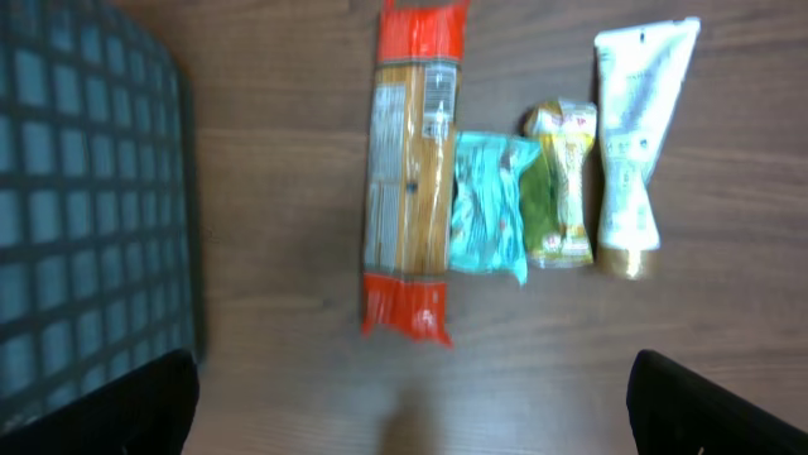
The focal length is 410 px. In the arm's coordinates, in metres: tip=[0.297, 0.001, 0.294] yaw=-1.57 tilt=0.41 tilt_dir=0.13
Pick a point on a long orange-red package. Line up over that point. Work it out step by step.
Long orange-red package: at (410, 159)
Going straight down, the gripper lands at: (421, 254)
Offset right in the image ≈ -0.010 m
Offset up in the image ≈ 0.080 m
Image right, in the arm's axes = (cos(yaw), sin(yaw)) = (cos(-1.57), sin(-1.57)) = (0.001, -1.000)
Image up, in the arm's axes = (-sin(yaw), cos(yaw)) = (1.000, 0.001)
Move = offset right × image right + offset up × image up = -0.010 × (0.001, -1.000) + 0.080 × (1.000, 0.001) = (0.080, 0.010) m
Target = tip + move = (0.297, 0.001) + (0.080, 0.010) = (0.377, 0.011) m
Distance to move = √(0.080² + 0.010²) = 0.081 m
Lined up already (within 0.02 m)? 0.081 ≥ 0.02, so no
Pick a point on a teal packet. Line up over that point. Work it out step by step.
Teal packet: at (495, 157)
Going straight down, the gripper lands at: (421, 254)
Offset right in the image ≈ 0.061 m
Offset up in the image ≈ 0.083 m
Image right, in the arm's axes = (cos(yaw), sin(yaw)) = (cos(-1.57), sin(-1.57)) = (0.001, -1.000)
Image up, in the arm's axes = (-sin(yaw), cos(yaw)) = (1.000, 0.001)
Move = offset right × image right + offset up × image up = 0.061 × (0.001, -1.000) + 0.083 × (1.000, 0.001) = (0.083, -0.061) m
Target = tip + move = (0.297, 0.001) + (0.083, -0.061) = (0.380, -0.060) m
Distance to move = √(0.083² + (-0.061)²) = 0.103 m
Lined up already (within 0.02 m)? 0.103 ≥ 0.02, so no
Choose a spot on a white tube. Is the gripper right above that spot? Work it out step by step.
White tube: at (647, 51)
Going straight down, the gripper lands at: (421, 254)
Offset right in the image ≈ 0.186 m
Offset up in the image ≈ 0.173 m
Image right, in the arm's axes = (cos(yaw), sin(yaw)) = (cos(-1.57), sin(-1.57)) = (0.001, -1.000)
Image up, in the arm's axes = (-sin(yaw), cos(yaw)) = (1.000, 0.001)
Move = offset right × image right + offset up × image up = 0.186 × (0.001, -1.000) + 0.173 × (1.000, 0.001) = (0.173, -0.186) m
Target = tip + move = (0.297, 0.001) + (0.173, -0.186) = (0.470, -0.185) m
Distance to move = √(0.173² + (-0.186)²) = 0.254 m
Lined up (within 0.02 m)? 0.254 ≥ 0.02, so no
